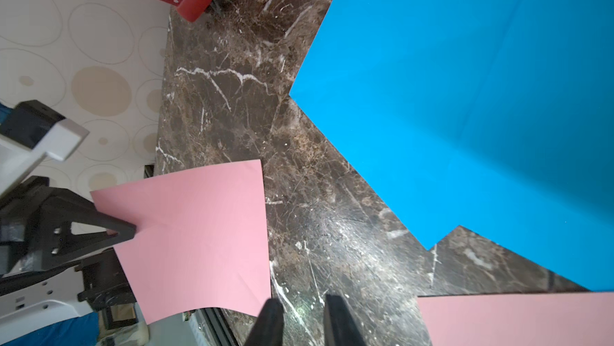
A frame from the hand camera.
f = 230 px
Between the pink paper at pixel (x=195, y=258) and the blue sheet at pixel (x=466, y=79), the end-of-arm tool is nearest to the blue sheet.
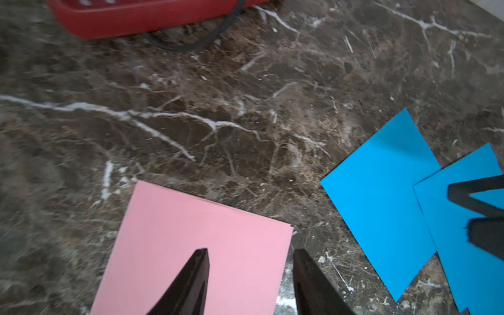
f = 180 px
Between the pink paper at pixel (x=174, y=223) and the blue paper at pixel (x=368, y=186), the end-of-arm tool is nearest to the pink paper.
